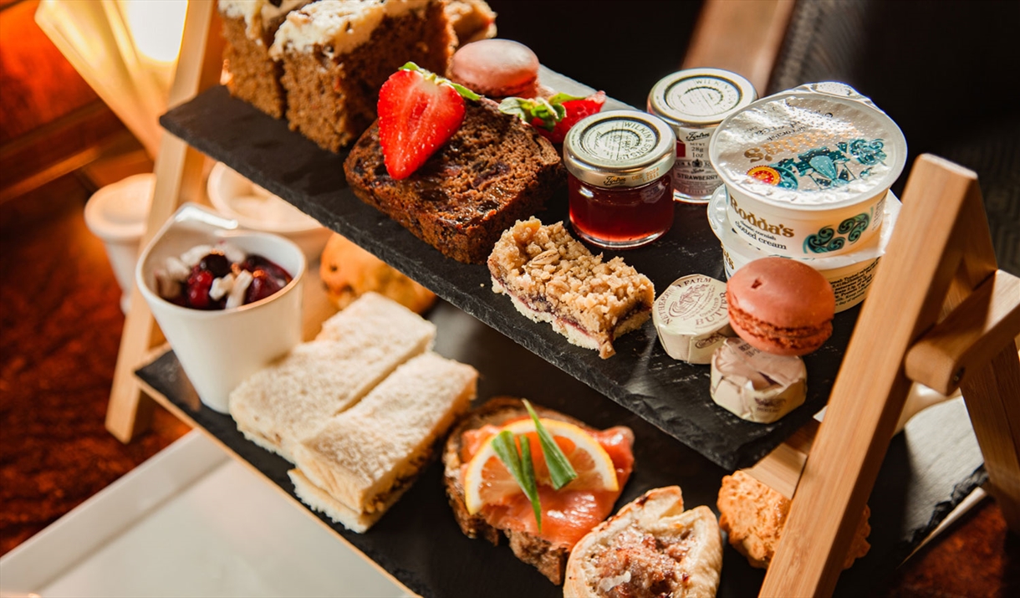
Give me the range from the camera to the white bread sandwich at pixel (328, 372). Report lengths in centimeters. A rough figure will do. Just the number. 58
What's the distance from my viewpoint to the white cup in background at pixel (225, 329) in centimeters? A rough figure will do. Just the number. 55
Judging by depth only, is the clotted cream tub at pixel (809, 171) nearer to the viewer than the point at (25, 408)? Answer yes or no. Yes
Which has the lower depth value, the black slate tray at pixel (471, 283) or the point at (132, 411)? black slate tray at pixel (471, 283)
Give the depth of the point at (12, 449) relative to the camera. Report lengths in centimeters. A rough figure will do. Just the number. 66
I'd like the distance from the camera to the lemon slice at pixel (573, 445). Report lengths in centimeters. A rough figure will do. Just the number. 54
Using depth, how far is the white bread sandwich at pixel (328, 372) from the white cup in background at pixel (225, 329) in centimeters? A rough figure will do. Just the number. 5
